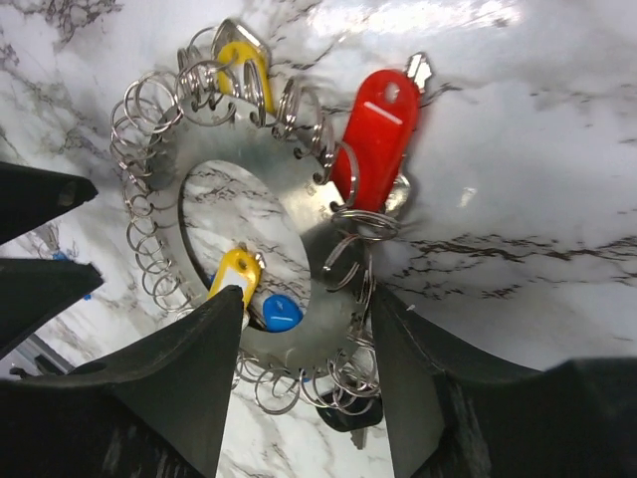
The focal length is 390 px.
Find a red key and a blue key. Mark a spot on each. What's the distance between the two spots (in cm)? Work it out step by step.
Red key: at (383, 119), depth ~ 11.5 cm
Blue key: at (282, 314), depth ~ 18.4 cm
Offset across the image ~ 7.9 cm
Depth offset = 18.4 - 11.5 = 6.9 cm
Distance = sqrt(offset across the image**2 + depth offset**2) = sqrt(7.9**2 + 6.9**2) = 10.5 cm
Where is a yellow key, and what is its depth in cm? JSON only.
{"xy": [242, 50], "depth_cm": 13.7}
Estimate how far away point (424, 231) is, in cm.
13.0
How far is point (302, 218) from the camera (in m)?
0.145
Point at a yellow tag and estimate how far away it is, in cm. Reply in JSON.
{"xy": [240, 269], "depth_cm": 18.7}
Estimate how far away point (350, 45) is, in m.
0.118
